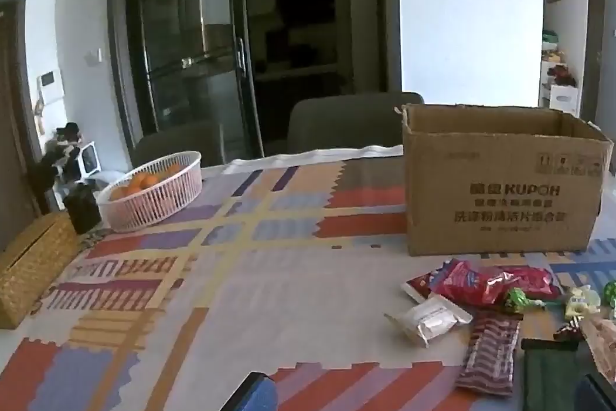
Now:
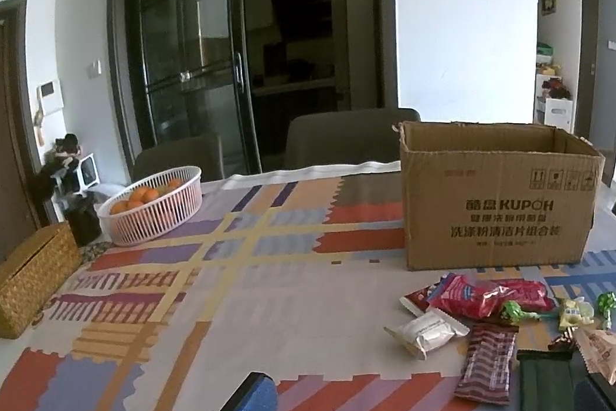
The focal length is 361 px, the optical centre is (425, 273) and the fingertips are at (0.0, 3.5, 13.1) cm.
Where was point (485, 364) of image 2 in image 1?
[489, 353]
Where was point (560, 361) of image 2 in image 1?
[565, 351]
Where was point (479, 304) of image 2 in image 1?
[483, 291]
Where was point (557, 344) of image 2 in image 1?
[563, 333]
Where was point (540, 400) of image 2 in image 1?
[545, 392]
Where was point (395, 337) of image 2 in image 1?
[396, 325]
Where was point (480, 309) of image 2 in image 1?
[484, 296]
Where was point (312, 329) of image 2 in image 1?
[311, 315]
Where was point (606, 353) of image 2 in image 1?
[613, 344]
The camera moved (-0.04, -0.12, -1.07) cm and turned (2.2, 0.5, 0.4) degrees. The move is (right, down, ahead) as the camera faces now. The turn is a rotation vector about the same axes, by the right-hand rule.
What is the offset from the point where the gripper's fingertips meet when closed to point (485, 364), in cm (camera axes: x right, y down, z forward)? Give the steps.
Match in image 1: (489, 353)
Lens distortion: small
Without the rotation = (489, 353) rotated by (-2.2, -0.5, -0.4) degrees = (487, 367)
Parallax in y = 367 - 364 = 3 px, too small to triangulate
Depth by eye ≈ 30.4 cm
Right of the camera ≈ 5.3 cm
Down from the camera ≈ 7.9 cm
From the fingertips = (right, down, depth) - fingertips = (5.3, 7.9, 30.4) - (0.0, 3.5, 13.1) = (5.3, 4.4, 17.3) cm
Is that point where the fingertips would close? no
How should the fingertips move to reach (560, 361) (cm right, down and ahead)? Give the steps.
Match in image 1: (565, 351)
Lens distortion: small
Without the rotation = (565, 351) rotated by (-2.2, -0.5, -0.4) degrees = (563, 364)
Parallax in x = 563 - 560 = 3 px, too small to triangulate
Depth by eye ≈ 29.9 cm
Right of the camera ≈ 12.0 cm
Down from the camera ≈ 7.8 cm
From the fingertips = (right, down, depth) - fingertips = (12.0, 7.8, 29.9) - (0.0, 3.5, 13.1) = (12.0, 4.3, 16.8) cm
Is that point where the fingertips would close? no
